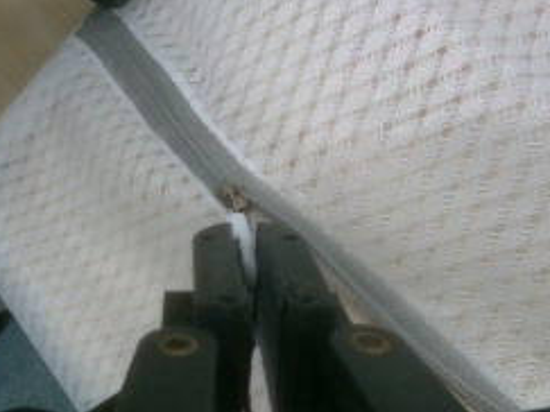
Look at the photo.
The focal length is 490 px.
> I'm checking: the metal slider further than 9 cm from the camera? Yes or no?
yes
